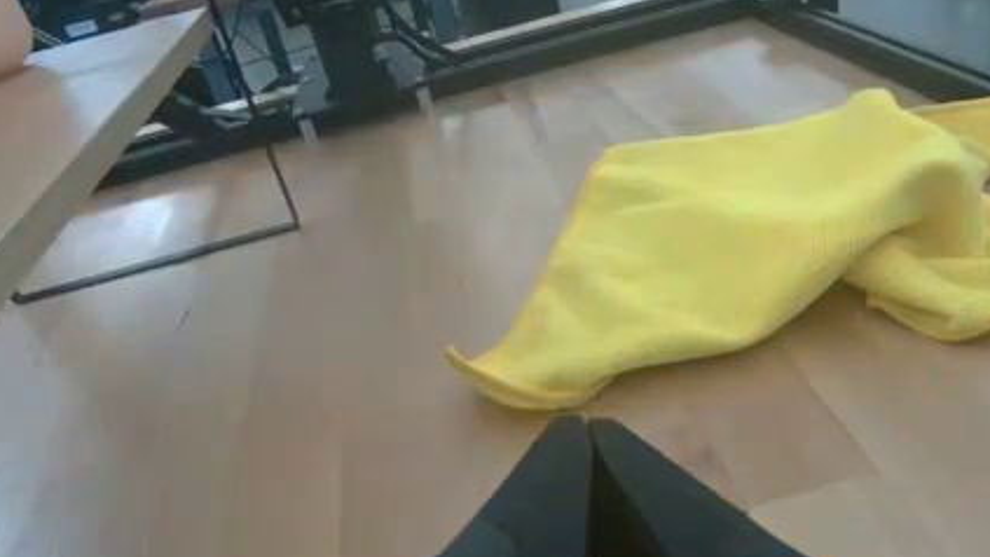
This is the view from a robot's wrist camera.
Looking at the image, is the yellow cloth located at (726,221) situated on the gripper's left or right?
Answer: right
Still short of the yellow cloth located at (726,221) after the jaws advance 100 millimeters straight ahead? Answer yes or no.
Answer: yes
